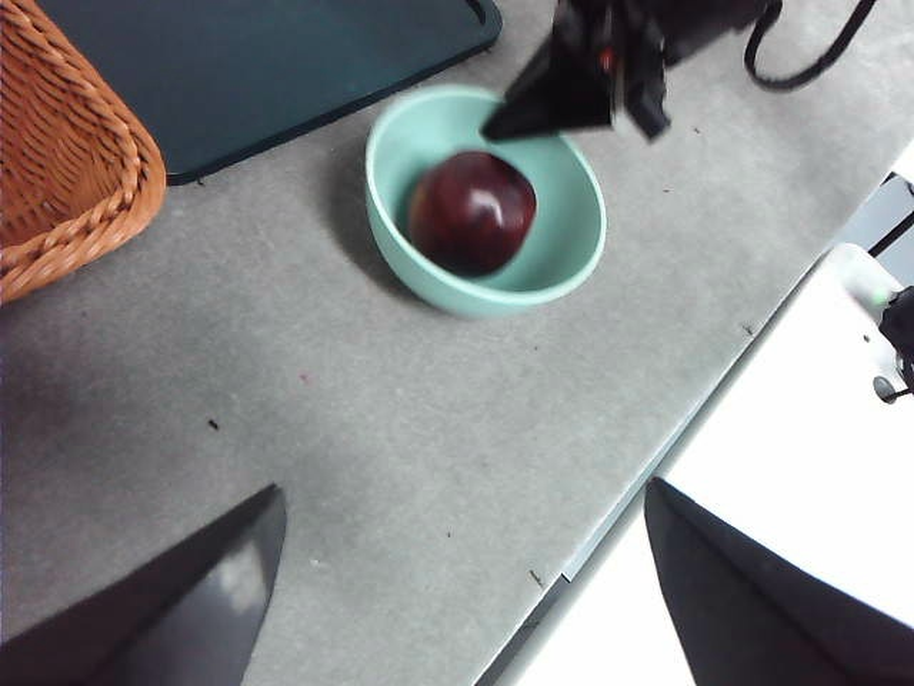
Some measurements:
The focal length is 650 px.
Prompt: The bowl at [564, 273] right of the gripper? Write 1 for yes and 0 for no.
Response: 1

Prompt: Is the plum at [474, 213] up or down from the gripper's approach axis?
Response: up

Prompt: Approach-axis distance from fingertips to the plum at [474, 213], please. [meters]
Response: 0.208

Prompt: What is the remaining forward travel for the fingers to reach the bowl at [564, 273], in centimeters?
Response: 20.9

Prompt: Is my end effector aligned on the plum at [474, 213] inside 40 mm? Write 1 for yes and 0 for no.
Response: 1

